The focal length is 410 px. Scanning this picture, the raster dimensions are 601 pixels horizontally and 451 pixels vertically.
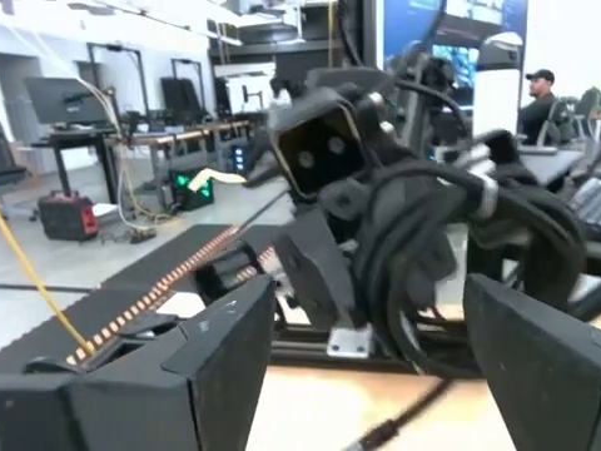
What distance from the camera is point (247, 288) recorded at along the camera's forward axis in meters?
0.101

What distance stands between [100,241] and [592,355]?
3946mm

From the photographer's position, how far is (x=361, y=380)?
460 mm

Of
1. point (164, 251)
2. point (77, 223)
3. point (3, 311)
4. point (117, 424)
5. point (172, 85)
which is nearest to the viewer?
point (117, 424)

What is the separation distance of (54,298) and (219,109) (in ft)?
10.130

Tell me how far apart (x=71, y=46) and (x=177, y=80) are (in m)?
1.127

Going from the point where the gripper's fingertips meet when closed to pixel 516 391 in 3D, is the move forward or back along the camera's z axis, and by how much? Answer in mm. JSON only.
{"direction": "back", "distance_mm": 30}

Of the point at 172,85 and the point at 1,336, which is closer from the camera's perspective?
the point at 1,336

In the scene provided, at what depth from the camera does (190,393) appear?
60mm

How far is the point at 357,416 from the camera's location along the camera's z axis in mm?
408

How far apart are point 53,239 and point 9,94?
6.481ft

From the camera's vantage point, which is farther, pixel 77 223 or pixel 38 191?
pixel 38 191

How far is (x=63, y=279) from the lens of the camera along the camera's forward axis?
285.2 cm

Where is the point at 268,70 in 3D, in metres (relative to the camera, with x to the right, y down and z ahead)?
(-0.372, -1.848, 4.893)

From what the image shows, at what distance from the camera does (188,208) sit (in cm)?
439.2

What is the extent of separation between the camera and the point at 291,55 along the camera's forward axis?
4.761 m

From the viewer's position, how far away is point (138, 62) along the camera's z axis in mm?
4660

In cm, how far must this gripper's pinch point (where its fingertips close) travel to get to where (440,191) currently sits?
11.3

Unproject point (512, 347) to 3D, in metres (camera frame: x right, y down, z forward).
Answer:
(0.043, 0.025, 0.079)

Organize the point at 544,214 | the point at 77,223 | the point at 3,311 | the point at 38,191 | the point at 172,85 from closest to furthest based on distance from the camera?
the point at 544,214 → the point at 3,311 → the point at 77,223 → the point at 38,191 → the point at 172,85

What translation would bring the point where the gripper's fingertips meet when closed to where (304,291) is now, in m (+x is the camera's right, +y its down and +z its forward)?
(-0.015, 0.015, 0.111)

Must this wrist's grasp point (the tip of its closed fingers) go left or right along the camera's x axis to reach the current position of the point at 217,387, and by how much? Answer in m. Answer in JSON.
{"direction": "left", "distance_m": 0.032}

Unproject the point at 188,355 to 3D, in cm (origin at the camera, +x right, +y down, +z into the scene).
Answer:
(-1.8, 2.1, 6.6)

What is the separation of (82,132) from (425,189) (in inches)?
167.42

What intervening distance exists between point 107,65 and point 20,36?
91.9 centimetres

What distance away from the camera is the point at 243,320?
0.267ft

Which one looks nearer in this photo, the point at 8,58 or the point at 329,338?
the point at 329,338
